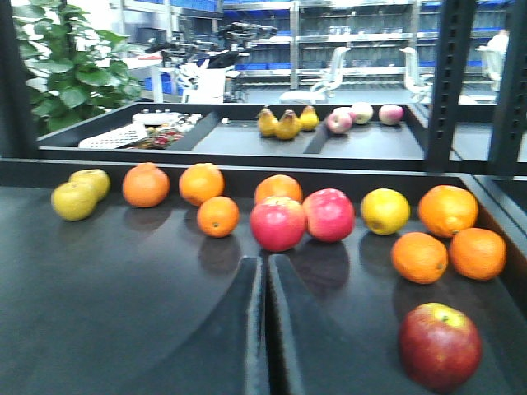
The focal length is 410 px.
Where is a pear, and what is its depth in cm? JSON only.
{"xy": [310, 119], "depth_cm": 148.8}
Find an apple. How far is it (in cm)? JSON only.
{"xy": [440, 341], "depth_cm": 39.5}
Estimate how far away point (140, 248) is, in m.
0.726
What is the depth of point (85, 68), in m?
2.336
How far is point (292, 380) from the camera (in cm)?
6.2
